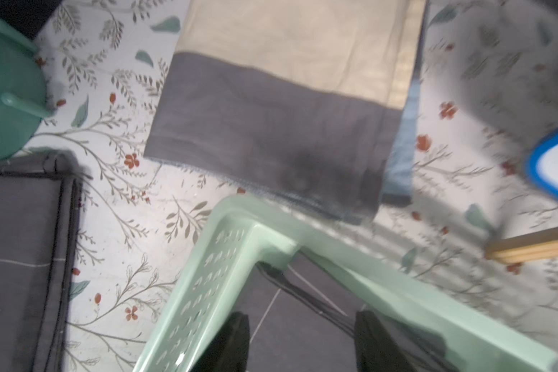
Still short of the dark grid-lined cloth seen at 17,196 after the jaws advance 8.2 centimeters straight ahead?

yes

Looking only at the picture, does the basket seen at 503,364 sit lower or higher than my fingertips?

lower

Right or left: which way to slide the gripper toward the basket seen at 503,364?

right

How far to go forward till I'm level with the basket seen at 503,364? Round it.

5 centimeters

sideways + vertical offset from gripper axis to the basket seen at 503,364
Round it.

right 17 centimeters; down 13 centimeters

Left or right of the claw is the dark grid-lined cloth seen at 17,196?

left

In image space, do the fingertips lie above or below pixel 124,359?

above

